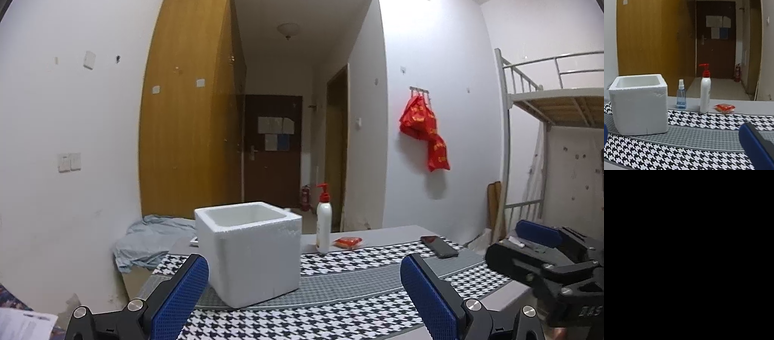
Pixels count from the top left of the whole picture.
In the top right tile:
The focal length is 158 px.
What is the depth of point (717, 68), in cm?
409.8
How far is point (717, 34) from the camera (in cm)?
389.7
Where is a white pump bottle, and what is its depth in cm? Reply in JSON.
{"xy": [705, 90], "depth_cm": 60.8}
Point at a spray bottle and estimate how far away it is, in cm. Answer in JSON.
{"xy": [681, 94], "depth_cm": 67.4}
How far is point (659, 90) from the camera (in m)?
0.460
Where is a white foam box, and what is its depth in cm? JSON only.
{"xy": [639, 104], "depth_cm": 45.8}
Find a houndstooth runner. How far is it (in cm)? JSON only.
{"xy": [698, 156], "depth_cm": 37.9}
